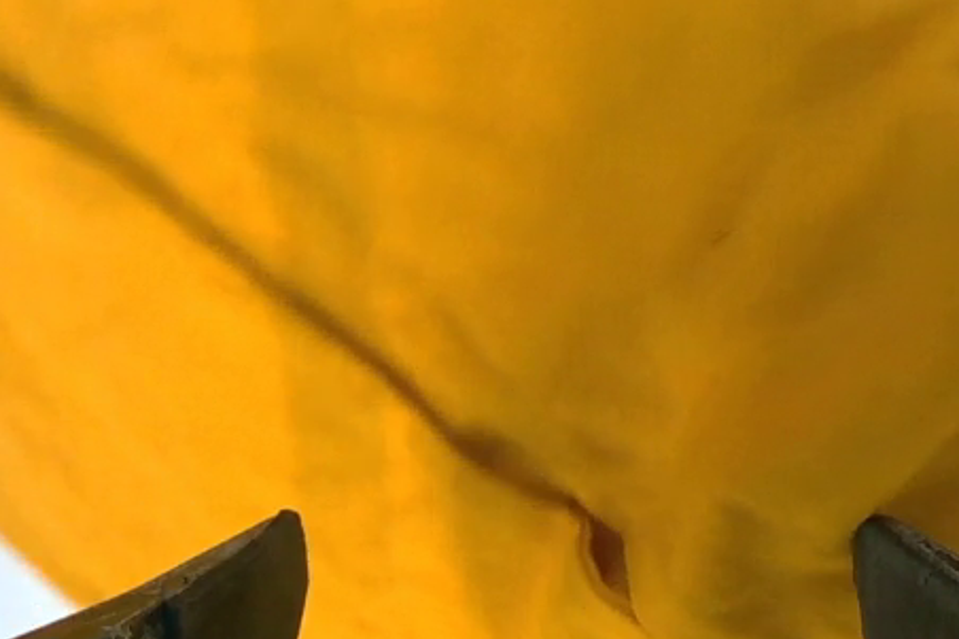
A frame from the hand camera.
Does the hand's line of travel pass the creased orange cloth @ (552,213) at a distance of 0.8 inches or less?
no
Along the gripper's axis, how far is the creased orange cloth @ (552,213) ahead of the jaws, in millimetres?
I'd say 43 millimetres.
